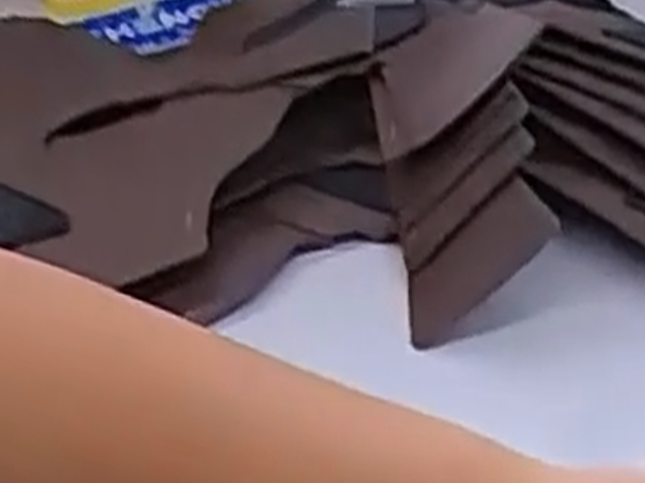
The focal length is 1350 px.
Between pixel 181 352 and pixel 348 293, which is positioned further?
pixel 348 293

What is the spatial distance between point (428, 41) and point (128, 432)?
1.266ft

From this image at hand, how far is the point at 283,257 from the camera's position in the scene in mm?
620

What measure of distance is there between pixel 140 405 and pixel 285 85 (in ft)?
1.110

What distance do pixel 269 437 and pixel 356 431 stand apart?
0.024 meters

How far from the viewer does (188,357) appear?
364 mm

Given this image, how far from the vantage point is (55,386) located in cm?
34.3

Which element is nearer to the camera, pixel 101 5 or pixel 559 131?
pixel 559 131

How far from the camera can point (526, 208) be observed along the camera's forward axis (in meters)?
0.588

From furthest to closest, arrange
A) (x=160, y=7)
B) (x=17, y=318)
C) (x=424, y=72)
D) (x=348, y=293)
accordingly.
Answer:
(x=160, y=7) → (x=424, y=72) → (x=348, y=293) → (x=17, y=318)

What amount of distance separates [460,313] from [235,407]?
0.226 m

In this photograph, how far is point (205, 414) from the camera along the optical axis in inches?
14.25

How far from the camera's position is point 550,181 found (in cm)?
59.5

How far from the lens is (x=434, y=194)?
61.4cm

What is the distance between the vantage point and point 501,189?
59.4 cm

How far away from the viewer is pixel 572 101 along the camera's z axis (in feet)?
2.066

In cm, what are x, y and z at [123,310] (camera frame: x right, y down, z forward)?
(-5.4, 1.9, 36.9)

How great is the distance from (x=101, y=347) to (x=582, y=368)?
0.279m

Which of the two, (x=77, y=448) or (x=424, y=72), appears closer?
(x=77, y=448)

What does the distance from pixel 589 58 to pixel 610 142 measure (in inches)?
1.94

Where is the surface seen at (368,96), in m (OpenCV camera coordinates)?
(0.023, -0.073, 0.678)

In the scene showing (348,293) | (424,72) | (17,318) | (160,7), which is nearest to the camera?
(17,318)

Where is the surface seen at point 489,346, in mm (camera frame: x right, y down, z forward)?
(70, 44, 566)
